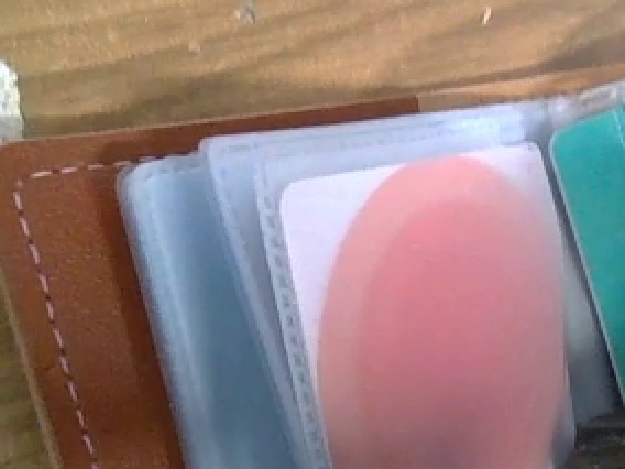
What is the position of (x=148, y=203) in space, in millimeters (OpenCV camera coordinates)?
(-17, -3, 96)

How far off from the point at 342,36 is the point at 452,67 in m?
0.02

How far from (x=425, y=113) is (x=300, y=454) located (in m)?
0.05

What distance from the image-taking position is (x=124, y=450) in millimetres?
100

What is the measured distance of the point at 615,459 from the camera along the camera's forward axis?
116 millimetres

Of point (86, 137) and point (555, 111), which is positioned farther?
point (555, 111)

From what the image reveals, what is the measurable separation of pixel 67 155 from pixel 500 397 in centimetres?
6.2

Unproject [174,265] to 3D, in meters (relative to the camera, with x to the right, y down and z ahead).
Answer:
(-0.014, 0.004, 0.097)

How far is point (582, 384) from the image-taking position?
12.8 cm

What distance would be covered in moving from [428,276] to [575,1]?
6.3 centimetres

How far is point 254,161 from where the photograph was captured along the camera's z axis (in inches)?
3.79

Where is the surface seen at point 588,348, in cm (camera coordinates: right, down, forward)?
(4.3, 1.8, 13.0)

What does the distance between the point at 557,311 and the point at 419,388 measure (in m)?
0.03

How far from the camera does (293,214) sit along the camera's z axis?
0.10 meters

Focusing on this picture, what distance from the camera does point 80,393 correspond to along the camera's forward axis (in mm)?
98

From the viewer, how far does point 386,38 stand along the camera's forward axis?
12.5cm

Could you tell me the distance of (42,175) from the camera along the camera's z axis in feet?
0.33

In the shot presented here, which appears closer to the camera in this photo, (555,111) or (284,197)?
(284,197)

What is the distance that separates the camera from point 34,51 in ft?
0.34

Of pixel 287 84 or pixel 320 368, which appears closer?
pixel 320 368

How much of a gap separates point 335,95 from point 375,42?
0.01m
